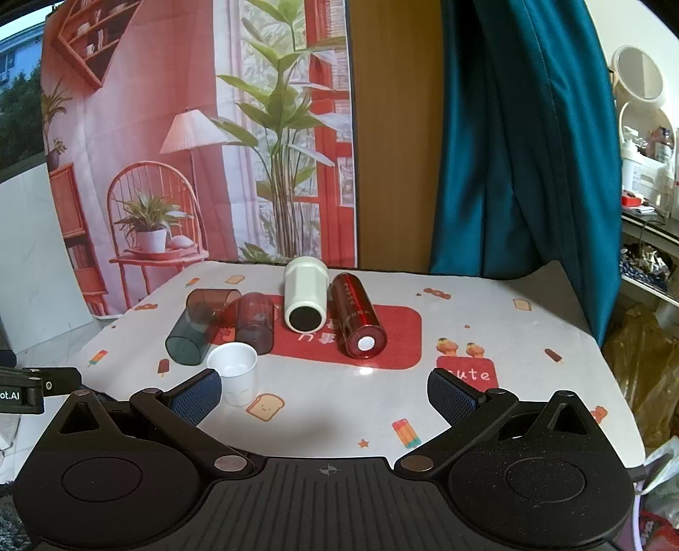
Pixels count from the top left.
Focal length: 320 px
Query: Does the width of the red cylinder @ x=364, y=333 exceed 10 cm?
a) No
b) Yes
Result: a) No
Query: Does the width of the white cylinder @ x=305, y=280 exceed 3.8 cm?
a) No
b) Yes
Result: b) Yes
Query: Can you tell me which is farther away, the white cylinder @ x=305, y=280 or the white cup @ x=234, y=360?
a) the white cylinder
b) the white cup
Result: a) the white cylinder
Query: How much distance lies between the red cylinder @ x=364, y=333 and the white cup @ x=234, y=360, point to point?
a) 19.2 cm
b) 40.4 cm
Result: a) 19.2 cm
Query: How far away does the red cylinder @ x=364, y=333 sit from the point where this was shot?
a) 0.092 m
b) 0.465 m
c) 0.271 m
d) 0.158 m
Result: b) 0.465 m
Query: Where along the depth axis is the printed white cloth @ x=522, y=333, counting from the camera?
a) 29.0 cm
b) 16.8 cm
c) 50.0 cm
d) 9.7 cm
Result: c) 50.0 cm
